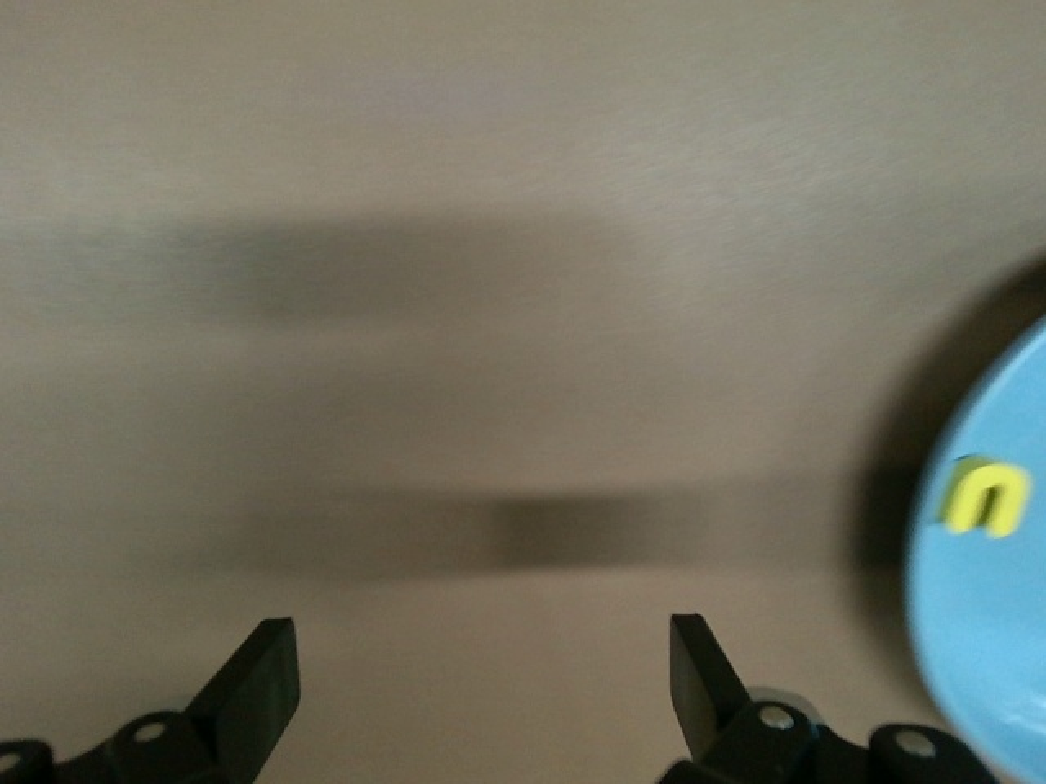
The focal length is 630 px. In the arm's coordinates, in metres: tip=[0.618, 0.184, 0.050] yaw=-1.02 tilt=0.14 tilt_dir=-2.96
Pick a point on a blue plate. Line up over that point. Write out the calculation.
Blue plate: pixel (978, 531)
Going straight down, the gripper lands at: (500, 534)
Gap right in the image ≈ 0.156 m
Gap up in the image ≈ 0.002 m
Image right, in the arm's axes = (cos(yaw), sin(yaw)) = (cos(-1.02), sin(-1.02)) = (0.523, -0.852)
Image up, in the arm's axes = (-sin(yaw), cos(yaw)) = (0.852, 0.523)
Move = gap right × image right + gap up × image up = 0.156 × (0.523, -0.852) + 0.002 × (0.852, 0.523) = (0.083, -0.132) m
Target = tip + move = (0.618, 0.184) + (0.083, -0.132) = (0.701, 0.052) m
Length of the move = √(0.083² + (-0.132)²) = 0.156 m
Already lined up (within 0.02 m)? 0.156 ≥ 0.02, so no
